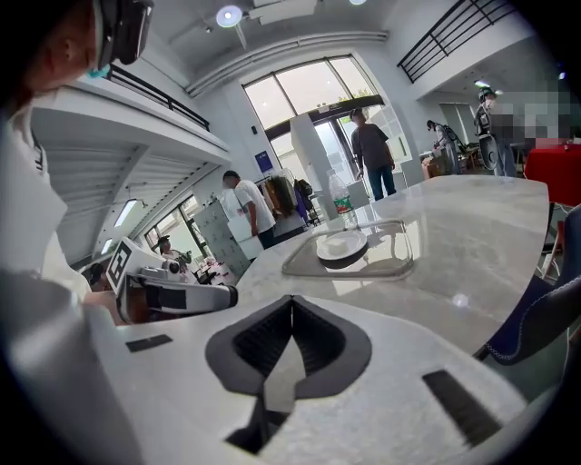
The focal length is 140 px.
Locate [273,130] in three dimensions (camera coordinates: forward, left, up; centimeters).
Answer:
(304.1, 46.6, 245.5)

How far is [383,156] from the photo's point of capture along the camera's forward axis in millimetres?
1585

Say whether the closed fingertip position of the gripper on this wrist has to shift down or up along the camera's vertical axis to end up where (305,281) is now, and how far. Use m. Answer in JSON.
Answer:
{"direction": "down", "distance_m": 0.084}

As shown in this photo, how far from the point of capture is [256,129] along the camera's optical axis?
283.4 cm

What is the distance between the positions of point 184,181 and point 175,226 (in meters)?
1.636

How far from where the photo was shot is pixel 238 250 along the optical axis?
3.042 meters

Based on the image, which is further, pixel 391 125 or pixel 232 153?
pixel 232 153

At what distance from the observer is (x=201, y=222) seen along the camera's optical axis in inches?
114.60

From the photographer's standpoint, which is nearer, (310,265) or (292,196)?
(310,265)

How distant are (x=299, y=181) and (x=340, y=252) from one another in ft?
8.876

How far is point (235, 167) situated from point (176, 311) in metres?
3.539

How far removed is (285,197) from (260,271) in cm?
248.6

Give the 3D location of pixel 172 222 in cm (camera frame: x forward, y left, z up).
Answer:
(361.1, 385.7, 12.9)

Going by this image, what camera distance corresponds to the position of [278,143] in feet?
10.453

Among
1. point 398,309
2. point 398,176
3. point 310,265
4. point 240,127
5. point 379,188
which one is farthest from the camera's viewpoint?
point 240,127

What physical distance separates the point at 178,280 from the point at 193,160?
11.307ft

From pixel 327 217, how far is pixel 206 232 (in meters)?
2.758

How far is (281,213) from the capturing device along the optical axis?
289.4cm

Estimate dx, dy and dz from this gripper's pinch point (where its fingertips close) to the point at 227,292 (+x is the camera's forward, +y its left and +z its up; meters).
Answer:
(0.018, 0.059, -0.015)

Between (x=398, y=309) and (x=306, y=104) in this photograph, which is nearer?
(x=398, y=309)

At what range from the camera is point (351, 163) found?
319.9cm

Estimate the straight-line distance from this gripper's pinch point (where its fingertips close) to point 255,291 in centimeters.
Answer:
32.5

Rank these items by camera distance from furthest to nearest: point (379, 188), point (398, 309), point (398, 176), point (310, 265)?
point (398, 176), point (379, 188), point (310, 265), point (398, 309)

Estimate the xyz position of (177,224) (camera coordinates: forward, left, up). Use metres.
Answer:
(3.627, 3.662, 0.069)

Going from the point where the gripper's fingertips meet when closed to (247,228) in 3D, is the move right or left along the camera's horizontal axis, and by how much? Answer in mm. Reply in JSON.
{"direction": "left", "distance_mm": 941}

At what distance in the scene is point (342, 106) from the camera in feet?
9.092

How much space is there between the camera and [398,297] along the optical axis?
17.3 cm
